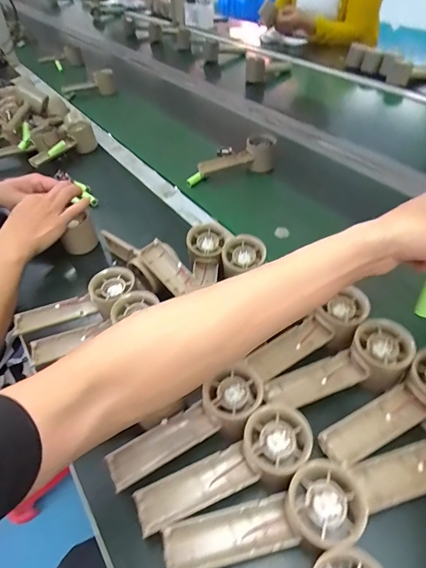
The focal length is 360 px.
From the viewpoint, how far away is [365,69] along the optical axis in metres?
1.10

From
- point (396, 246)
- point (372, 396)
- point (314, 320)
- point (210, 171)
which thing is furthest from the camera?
point (210, 171)

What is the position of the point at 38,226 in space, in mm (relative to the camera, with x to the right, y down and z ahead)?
(-248, -82, 507)

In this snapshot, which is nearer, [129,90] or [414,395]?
[414,395]

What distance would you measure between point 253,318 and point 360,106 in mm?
2307

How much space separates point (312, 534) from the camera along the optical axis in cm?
26.6

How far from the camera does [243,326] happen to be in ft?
0.84

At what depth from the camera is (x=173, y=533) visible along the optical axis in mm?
286

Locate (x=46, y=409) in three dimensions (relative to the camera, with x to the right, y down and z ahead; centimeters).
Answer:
(-9.8, 7.4, 21.1)

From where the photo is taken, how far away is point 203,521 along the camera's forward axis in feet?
0.95

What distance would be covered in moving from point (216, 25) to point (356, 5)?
588mm

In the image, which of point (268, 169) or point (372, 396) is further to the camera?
point (268, 169)

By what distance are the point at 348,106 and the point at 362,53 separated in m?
1.11

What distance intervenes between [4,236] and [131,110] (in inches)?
34.68

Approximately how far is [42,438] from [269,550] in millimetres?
194

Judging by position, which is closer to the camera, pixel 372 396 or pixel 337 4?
pixel 372 396

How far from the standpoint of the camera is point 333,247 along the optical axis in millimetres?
269

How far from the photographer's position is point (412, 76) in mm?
1021

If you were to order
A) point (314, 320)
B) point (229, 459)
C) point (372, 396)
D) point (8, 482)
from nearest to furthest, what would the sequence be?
point (8, 482), point (229, 459), point (372, 396), point (314, 320)

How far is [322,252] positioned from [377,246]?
0.04 m

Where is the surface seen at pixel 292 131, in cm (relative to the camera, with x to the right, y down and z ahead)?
(21.0, -40.2, 94.4)

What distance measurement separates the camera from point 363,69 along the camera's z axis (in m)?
1.10

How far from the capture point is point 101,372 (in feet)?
0.75
